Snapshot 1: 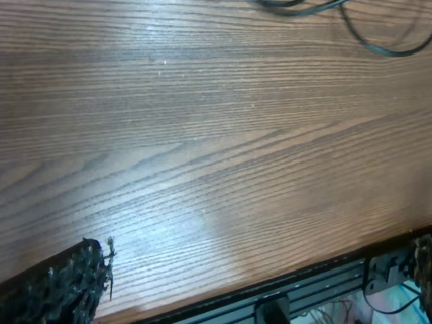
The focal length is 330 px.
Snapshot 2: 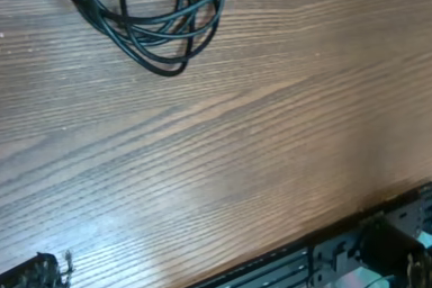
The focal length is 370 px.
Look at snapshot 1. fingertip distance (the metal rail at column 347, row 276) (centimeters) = 42.3
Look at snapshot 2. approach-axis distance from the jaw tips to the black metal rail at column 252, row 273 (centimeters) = 24.5
